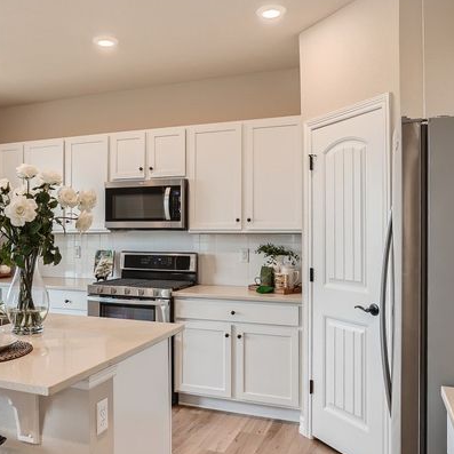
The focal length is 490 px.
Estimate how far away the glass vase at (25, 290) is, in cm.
212.1
